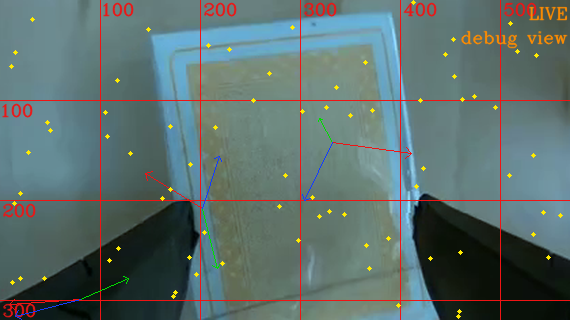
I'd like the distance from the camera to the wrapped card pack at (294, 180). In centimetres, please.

Roughly 11.9 cm.

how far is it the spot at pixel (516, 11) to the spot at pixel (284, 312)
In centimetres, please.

Roughly 13.2 cm.

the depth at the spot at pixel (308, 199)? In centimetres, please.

Roughly 12.0 cm.

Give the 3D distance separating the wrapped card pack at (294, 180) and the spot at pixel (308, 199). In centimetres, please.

Roughly 0.7 cm.

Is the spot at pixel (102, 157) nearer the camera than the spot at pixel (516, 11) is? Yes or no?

Yes.

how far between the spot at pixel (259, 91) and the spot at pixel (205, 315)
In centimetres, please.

Roughly 6.0 cm.

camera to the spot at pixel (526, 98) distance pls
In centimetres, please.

Roughly 16.1 cm.

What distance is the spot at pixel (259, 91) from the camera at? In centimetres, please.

Roughly 11.5 cm.

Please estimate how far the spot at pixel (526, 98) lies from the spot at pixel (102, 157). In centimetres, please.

Roughly 14.5 cm.

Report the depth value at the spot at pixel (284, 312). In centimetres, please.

Roughly 11.9 cm.

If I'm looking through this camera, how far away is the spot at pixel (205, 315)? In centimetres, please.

Roughly 11.5 cm.

